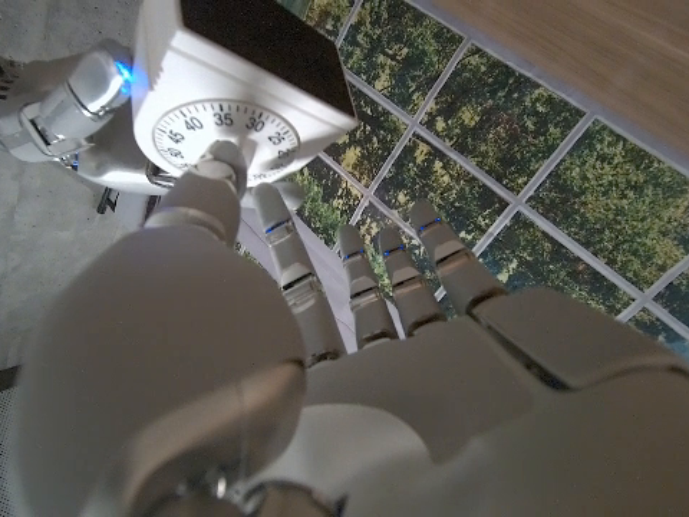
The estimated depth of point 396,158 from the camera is 564 mm.
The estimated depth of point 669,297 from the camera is 423 mm.
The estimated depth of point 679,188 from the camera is 402 mm.
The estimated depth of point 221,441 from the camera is 44 mm.
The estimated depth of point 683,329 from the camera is 421 mm.
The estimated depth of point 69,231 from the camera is 1065 mm.
